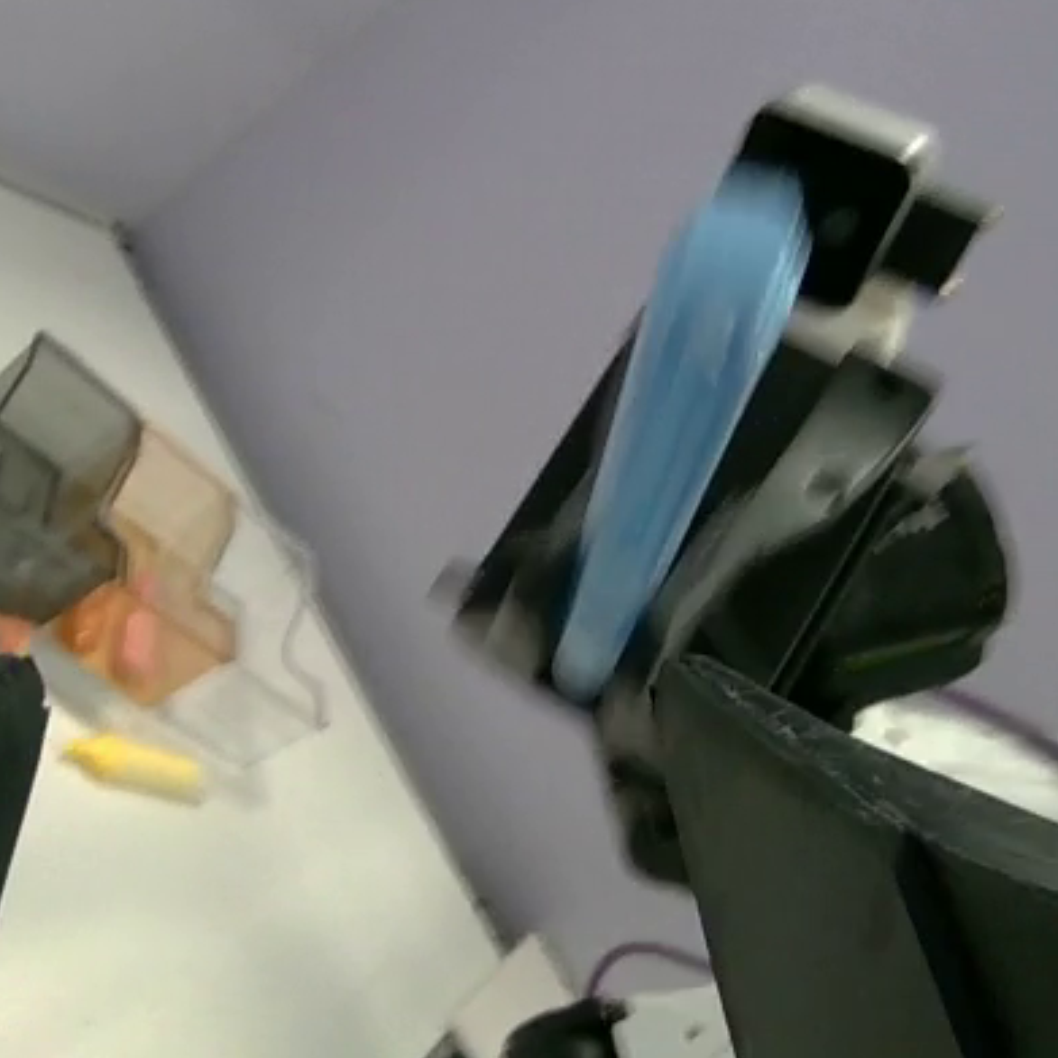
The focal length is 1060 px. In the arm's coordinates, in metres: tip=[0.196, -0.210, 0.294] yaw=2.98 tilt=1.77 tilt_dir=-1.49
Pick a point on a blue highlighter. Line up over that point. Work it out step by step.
Blue highlighter: at (734, 266)
Spot straight below the gripper: (342, 675)
Gap right in the picture: about -0.021 m, after correcting for the viewing angle (in raw pixels, the point is right of the landing spot)
Gap up in the picture: about -0.010 m, after correcting for the viewing angle (in raw pixels, the point is above the landing spot)
Picture right, in the arm's axes = (cos(yaw), sin(yaw)) = (cos(2.98), sin(2.98)) = (-0.987, 0.161)
Picture up, in the arm's axes = (-sin(yaw), cos(yaw)) = (-0.161, -0.987)
Move = gap right * picture right + gap up * picture up = -0.021 * (-0.987, 0.161) + (-0.010) * (-0.161, -0.987) = (0.022, 0.006) m
New position = tip + move = (0.196, -0.210) + (0.022, 0.006) = (0.218, -0.204) m
Distance to move = sqrt(0.022^2 + 0.006^2) = 0.023 m
Already lined up (within 0.02 m)? 0.023 >= 0.02, so no
